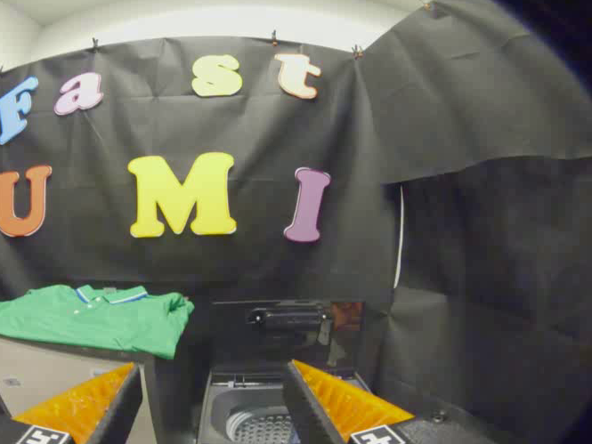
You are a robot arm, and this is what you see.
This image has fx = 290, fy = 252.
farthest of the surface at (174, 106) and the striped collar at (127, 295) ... the surface at (174, 106)
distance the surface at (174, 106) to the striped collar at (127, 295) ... 797mm
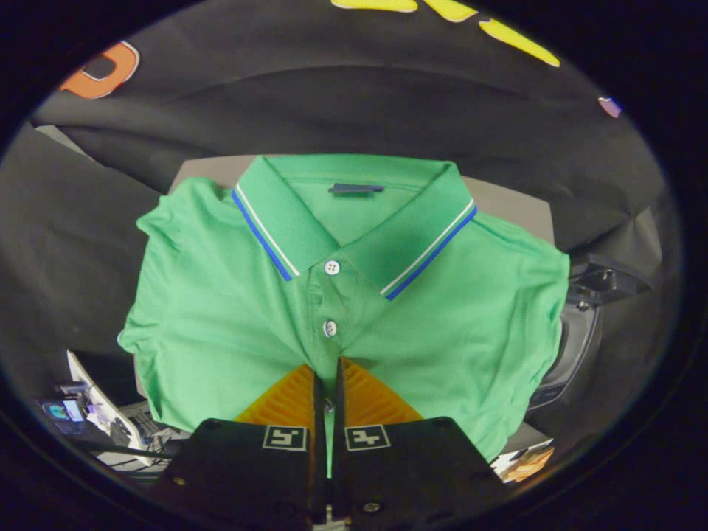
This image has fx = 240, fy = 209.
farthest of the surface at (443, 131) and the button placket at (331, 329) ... the surface at (443, 131)
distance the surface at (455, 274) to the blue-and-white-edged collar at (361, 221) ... 75mm
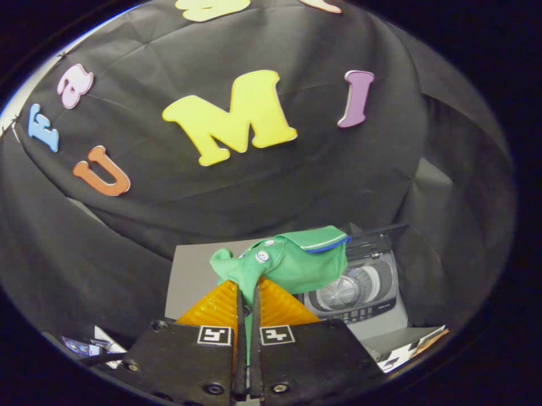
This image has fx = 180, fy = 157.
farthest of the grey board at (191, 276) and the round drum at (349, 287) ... the round drum
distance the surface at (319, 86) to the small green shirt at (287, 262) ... 546mm
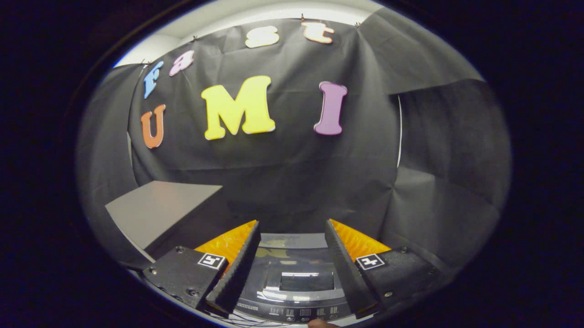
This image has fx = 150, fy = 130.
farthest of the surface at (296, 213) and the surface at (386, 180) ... the surface at (296, 213)
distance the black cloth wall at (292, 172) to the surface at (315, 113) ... 331mm
